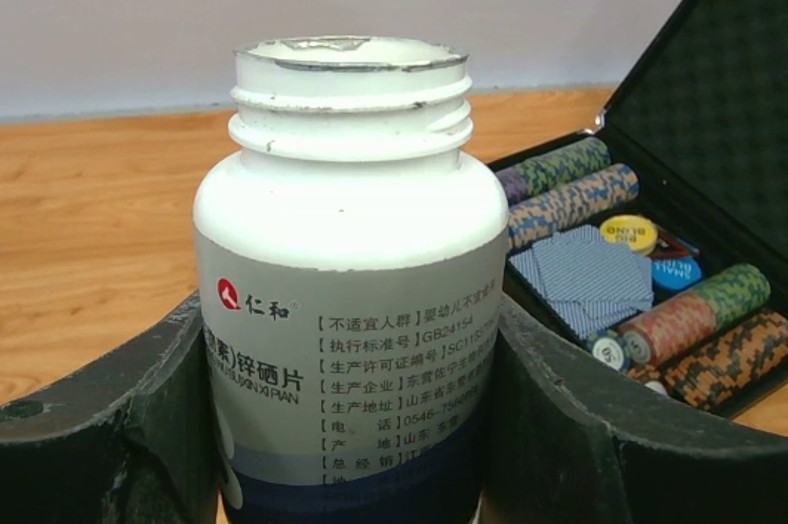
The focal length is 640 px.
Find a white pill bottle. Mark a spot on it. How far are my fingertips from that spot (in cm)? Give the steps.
Where the fingertips would meet: pixel (355, 290), depth ≈ 14.9 cm
White pill bottle: pixel (351, 209), depth ≈ 8.3 cm
Ahead = object depth − fingertip depth = 8.3 − 14.9 = -6.6 cm
Right of the fingertips ≈ 0.0 cm
Down from the fingertips ≈ -1.8 cm
Total distance = √(ahead² + right² + down²) = √((-6.6)² + 0.0² + (-1.8)²) = 6.8 cm
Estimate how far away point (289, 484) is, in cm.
9.7
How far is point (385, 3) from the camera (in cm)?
70.0
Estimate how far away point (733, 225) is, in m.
0.573
